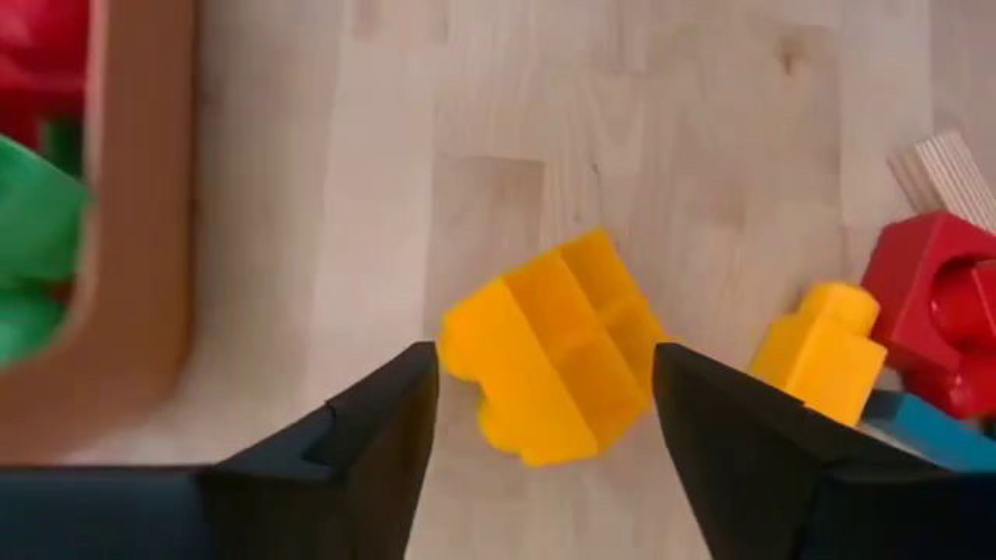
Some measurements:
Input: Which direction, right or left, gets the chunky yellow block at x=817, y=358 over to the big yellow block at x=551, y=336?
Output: Left
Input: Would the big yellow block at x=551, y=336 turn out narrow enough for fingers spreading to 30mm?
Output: Nope
